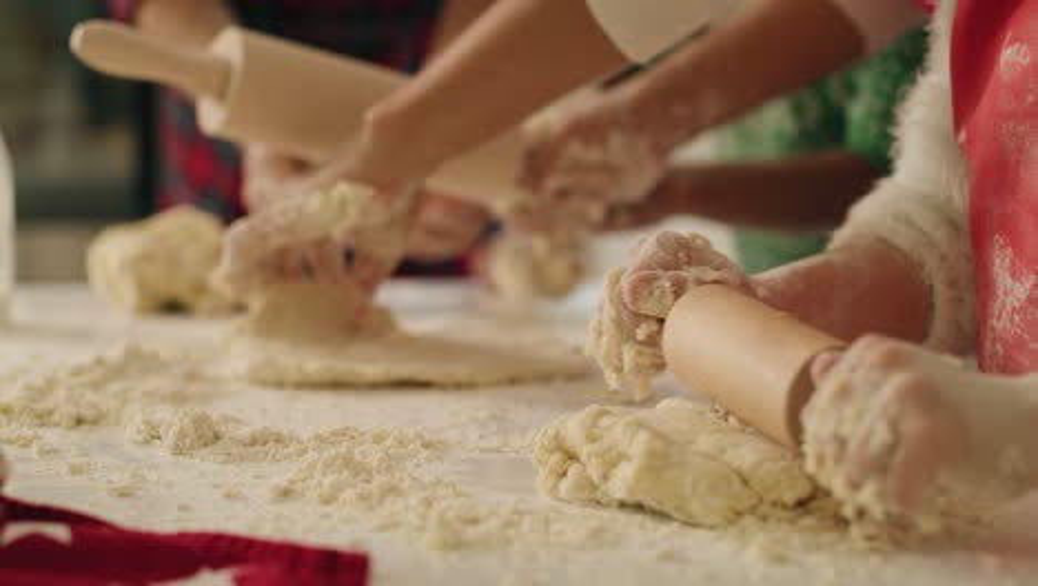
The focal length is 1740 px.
gripper aperture needed for the ball of dough on table seen at [160, 263]? (Unit: cm)
Around 11 cm.

